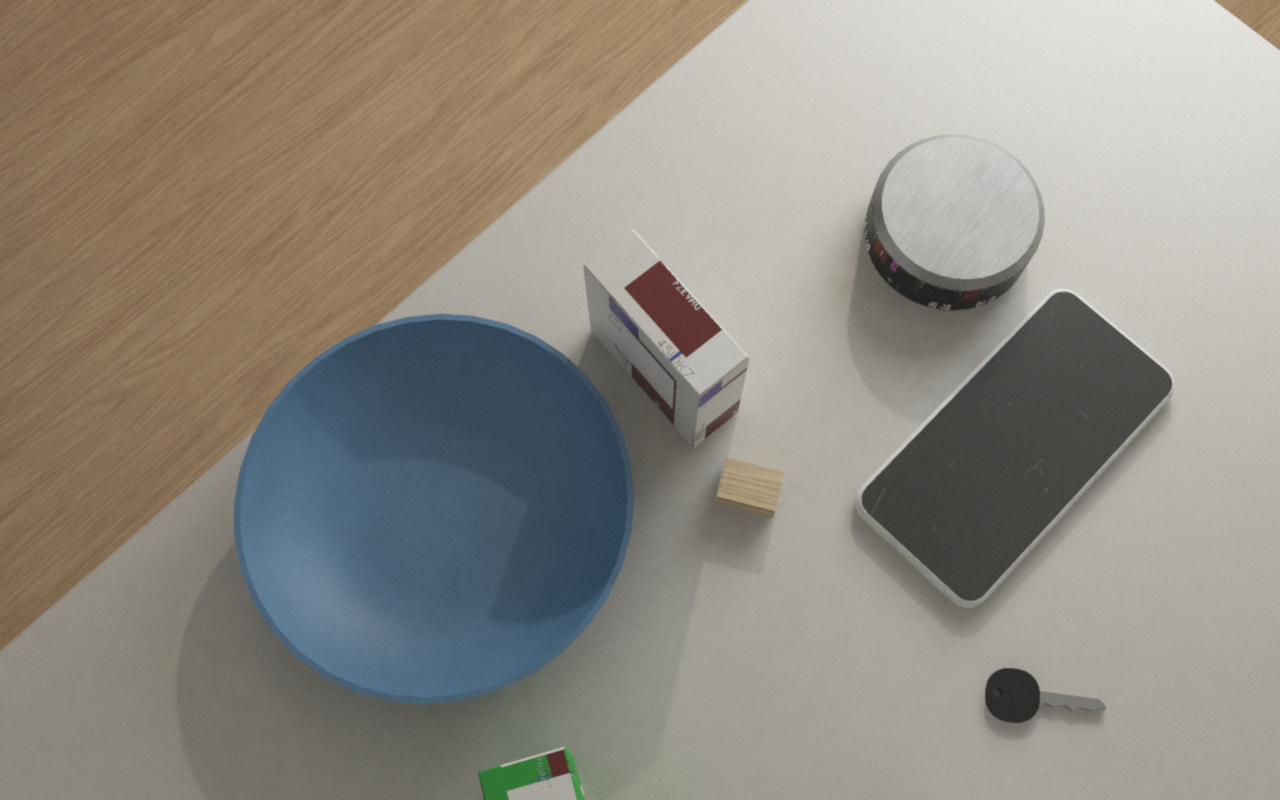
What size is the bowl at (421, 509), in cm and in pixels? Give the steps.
True size ≈ 18.2 cm
Edges: (234, 509), (632, 509)
Size in pixels = 632 - 234 = 398 px
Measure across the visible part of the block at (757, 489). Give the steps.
True size ≈ 2.8 cm
Edges: (720, 480), (778, 494)
Size in pixels = sqrt((778 - 720)^2 + (494 - 480)^2) = 60 px
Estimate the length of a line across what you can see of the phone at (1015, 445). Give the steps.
True size ≈ 7.7 cm
Edges: (955, 389), (1075, 500)
Size in pixels = sqrt((1075 - 955)^2 + (500 - 389)^2) = 163 px
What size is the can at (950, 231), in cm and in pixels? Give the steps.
True size ≈ 8.9 cm
Edges: (923, 305), (985, 140)
Size in pixels = sqrt((985 - 923)^2 + (305 - 140)^2) = 176 px
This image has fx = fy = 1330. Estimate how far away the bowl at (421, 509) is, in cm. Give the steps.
Depth = focal length * true size / size in pixels = 1330 * 18.2 / 398 = 60.8 cm
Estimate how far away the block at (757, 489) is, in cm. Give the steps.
Depth = focal length * true size / size in pixels = 1330 * 2.8 / 60 = 62.1 cm
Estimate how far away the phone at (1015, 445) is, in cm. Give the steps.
Depth = focal length * true size / size in pixels = 1330 * 7.7 / 163 = 62.8 cm
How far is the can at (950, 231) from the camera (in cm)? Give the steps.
Depth = focal length * true size / size in pixels = 1330 * 8.9 / 176 = 67.3 cm
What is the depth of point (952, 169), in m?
0.659
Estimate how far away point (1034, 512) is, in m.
0.632
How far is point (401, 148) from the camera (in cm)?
146.1
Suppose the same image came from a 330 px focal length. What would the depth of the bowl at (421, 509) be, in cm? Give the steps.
Depth = focal length * true size / size in pixels = 330 * 18.2 / 398 = 15.1 cm
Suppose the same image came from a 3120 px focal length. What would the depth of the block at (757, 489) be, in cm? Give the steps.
Depth = focal length * true size / size in pixels = 3120 * 2.8 / 60 = 145.6 cm
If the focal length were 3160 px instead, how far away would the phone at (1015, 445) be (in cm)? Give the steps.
Depth = focal length * true size / size in pixels = 3160 * 7.7 / 163 = 149.3 cm
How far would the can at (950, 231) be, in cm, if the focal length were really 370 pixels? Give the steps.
Depth = focal length * true size / size in pixels = 370 * 8.9 / 176 = 18.7 cm
